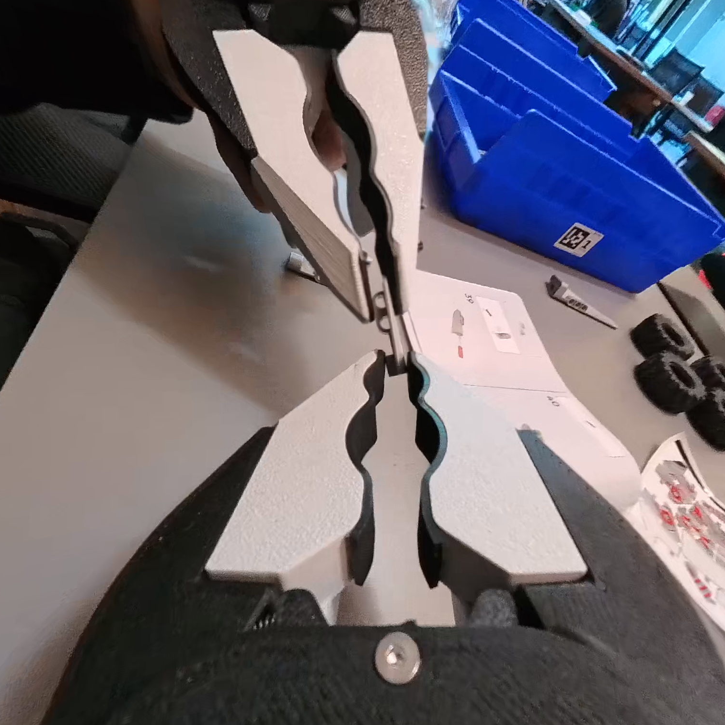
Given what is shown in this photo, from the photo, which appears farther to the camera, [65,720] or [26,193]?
[26,193]

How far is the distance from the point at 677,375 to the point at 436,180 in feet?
0.98

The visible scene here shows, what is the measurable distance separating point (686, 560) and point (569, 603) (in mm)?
257

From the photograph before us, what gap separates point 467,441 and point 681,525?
10.37 inches

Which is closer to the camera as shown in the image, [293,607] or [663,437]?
[293,607]

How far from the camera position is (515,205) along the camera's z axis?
1.153ft

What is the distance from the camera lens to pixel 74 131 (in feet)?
0.95

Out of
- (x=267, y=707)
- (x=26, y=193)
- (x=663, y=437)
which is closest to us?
(x=267, y=707)

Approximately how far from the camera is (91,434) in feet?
0.49

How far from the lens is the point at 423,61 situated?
155mm

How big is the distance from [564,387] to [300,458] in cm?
25.0

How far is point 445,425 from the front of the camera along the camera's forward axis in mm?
93

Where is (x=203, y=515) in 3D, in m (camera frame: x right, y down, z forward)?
(-0.029, 0.029, 0.074)

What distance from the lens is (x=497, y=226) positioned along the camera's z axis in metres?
0.37

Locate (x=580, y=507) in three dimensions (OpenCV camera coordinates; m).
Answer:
(0.043, 0.028, 0.069)

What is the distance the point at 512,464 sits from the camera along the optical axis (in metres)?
0.08

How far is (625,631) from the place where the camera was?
0.05 meters

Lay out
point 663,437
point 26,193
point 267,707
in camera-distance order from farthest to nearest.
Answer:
point 663,437 → point 26,193 → point 267,707

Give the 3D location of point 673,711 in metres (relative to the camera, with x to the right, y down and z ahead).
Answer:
(0.039, 0.044, 0.042)

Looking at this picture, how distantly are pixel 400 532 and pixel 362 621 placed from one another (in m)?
0.04

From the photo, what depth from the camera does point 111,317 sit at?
18.1cm

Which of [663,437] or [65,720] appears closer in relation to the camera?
[65,720]

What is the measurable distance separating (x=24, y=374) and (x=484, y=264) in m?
0.31
